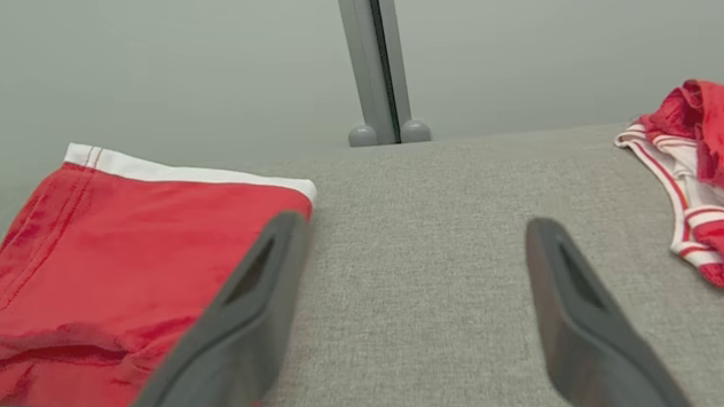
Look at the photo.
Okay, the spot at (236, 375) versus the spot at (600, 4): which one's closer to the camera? the spot at (236, 375)
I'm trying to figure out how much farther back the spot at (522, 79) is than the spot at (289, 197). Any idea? 35.0 centimetres
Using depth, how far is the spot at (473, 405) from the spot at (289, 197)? 15.8 centimetres
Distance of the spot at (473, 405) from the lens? 22.5 centimetres
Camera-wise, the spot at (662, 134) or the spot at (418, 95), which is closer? the spot at (662, 134)
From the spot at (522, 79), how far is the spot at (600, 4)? 12.3 centimetres
